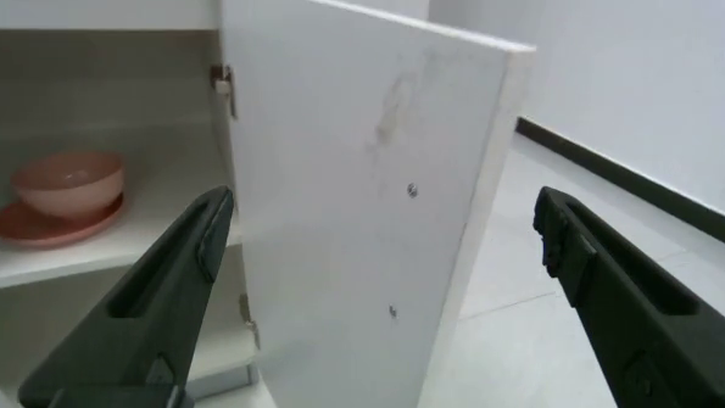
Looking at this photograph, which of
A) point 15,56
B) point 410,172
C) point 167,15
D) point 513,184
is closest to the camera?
point 410,172

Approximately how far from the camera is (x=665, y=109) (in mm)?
1395

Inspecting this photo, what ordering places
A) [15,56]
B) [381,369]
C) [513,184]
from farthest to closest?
[513,184] → [15,56] → [381,369]

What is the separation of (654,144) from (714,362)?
1736 millimetres

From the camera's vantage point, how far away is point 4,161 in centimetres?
69.4

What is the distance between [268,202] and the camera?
0.433 m

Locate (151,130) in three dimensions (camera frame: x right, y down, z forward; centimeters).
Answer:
(-45.7, -15.9, 85.3)

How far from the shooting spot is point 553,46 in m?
1.745

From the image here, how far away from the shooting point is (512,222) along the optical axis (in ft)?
4.343

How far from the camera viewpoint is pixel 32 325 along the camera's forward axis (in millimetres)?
721

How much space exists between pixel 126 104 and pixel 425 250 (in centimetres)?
87.8

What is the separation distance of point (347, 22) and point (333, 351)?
0.940 ft

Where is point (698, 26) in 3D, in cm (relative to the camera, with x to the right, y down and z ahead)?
(107.0, -56.7, 126.2)

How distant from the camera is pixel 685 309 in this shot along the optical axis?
3.11 inches

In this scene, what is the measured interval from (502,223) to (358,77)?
1.185 meters

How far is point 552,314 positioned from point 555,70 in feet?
3.990

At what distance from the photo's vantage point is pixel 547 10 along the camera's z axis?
5.685 ft

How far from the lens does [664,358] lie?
0.231 ft

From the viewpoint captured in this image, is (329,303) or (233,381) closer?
(329,303)

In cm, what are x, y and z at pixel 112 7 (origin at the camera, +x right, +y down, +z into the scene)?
(-24.1, -19.0, 37.9)

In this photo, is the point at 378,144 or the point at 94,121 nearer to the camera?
the point at 378,144

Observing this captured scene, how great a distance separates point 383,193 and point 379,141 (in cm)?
3.2

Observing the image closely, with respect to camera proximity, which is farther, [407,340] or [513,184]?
[513,184]
